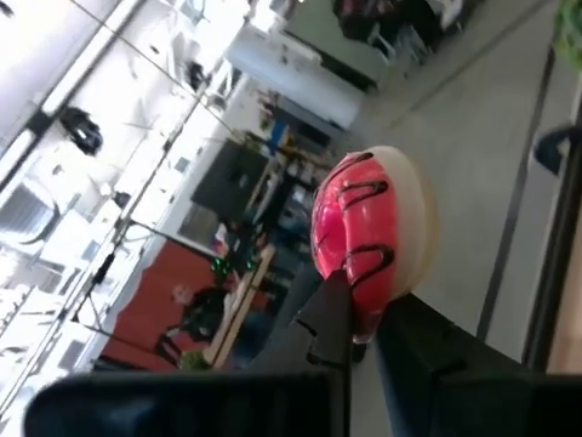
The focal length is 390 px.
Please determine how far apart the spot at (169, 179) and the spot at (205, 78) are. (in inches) 47 in.
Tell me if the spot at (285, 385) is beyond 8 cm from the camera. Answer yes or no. No.
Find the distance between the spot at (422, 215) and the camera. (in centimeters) 9 cm.
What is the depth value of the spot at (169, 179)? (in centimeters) 453 cm.
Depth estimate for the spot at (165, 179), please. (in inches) 178 in.
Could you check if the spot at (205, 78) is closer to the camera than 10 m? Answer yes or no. Yes.
